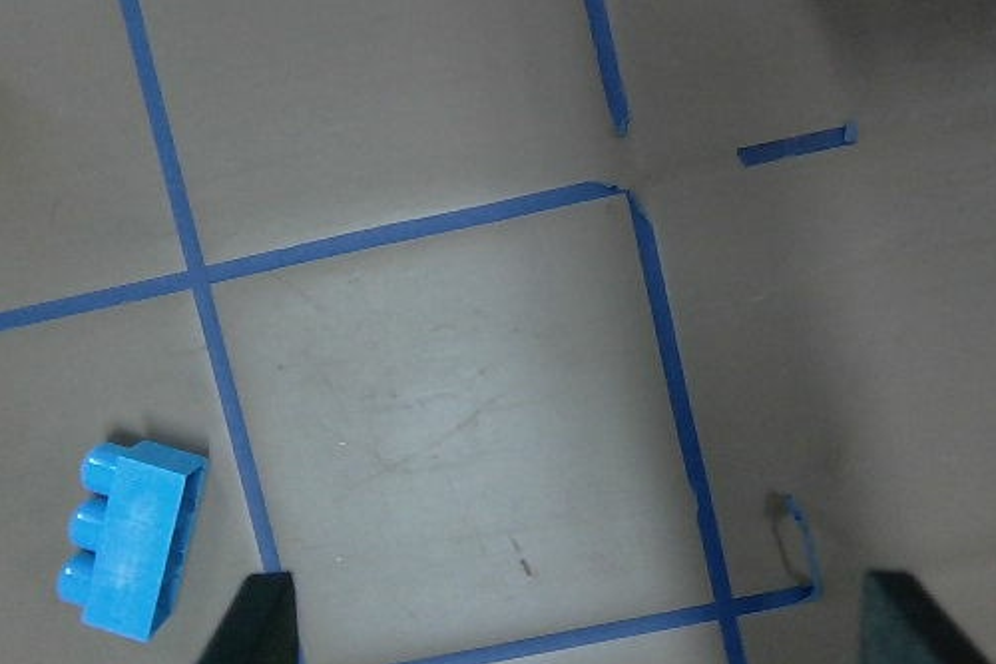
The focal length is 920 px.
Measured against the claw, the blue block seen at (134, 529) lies left.
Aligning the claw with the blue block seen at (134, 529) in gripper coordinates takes 21.2 centimeters to the left and 12.1 centimeters down.
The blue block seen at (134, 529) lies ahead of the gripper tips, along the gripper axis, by 30.8 centimeters.
